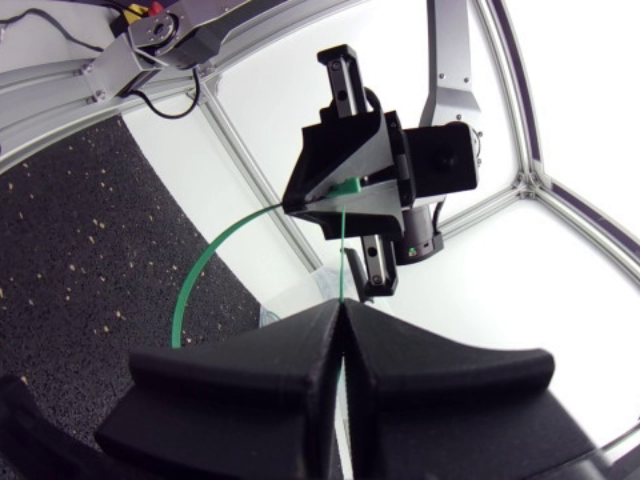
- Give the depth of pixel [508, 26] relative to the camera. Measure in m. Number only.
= 0.535
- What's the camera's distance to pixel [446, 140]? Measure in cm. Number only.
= 18.3
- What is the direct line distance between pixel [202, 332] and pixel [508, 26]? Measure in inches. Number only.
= 37.1
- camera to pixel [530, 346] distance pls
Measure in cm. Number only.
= 51.7
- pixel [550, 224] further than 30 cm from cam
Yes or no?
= Yes.
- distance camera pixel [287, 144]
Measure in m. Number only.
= 0.738
